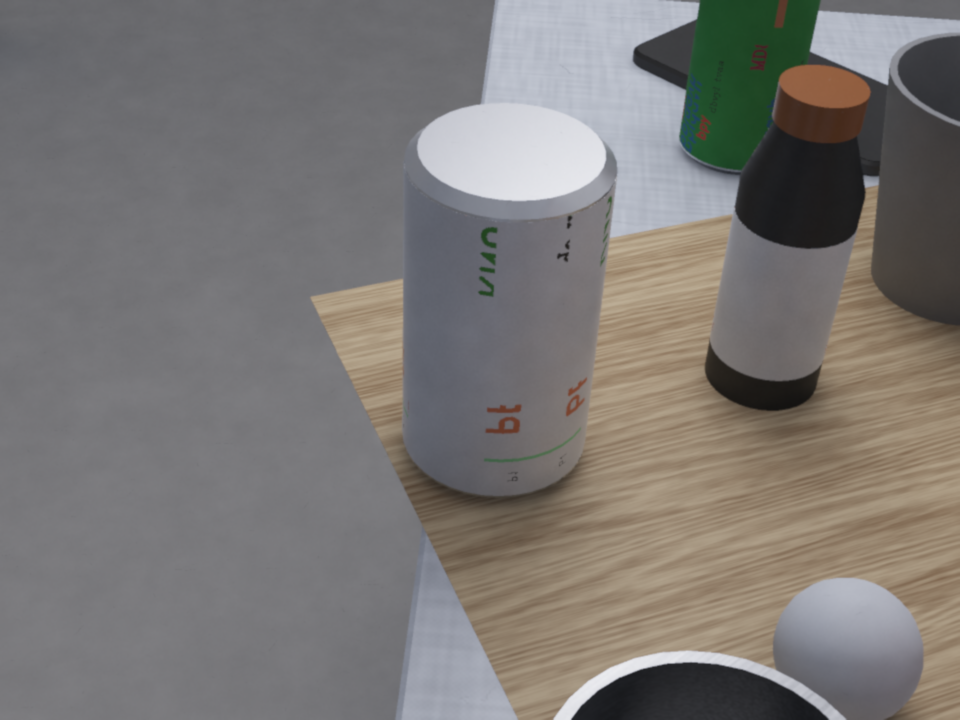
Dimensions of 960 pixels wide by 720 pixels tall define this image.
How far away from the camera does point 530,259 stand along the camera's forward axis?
1.329 ft

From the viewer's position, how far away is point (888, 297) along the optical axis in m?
0.573

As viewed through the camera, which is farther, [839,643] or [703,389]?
[703,389]

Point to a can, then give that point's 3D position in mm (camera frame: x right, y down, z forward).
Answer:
(502, 294), at (7, -20, 413)

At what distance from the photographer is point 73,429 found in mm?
1488

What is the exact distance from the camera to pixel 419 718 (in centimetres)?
40.2

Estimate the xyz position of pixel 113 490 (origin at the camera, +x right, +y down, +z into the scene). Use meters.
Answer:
(-0.382, 0.136, 1.419)

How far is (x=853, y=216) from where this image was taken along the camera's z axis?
0.467 m

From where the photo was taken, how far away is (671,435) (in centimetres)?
50.2

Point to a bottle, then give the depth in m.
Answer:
[790, 242], 0.467 m

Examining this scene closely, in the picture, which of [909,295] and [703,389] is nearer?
[703,389]

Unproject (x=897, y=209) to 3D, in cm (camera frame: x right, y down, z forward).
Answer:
(16.7, -6.0, 54.5)

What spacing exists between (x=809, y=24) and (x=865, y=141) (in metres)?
0.082

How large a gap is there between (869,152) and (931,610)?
0.919 feet

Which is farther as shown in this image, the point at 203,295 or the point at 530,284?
the point at 203,295

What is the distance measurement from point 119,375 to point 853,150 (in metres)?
1.231

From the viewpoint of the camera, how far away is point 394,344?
537 millimetres

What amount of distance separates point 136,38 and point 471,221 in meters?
1.955

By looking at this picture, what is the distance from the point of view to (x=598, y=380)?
52.5cm
